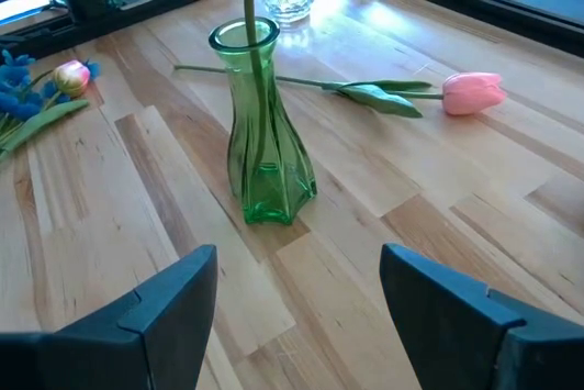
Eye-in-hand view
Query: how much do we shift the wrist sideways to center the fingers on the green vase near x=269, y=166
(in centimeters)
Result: 1.2cm left
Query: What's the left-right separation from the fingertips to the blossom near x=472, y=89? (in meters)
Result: 0.155m right
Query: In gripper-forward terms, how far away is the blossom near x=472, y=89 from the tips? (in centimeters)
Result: about 21.0cm
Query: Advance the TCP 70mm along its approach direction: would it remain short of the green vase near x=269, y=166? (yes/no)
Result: yes
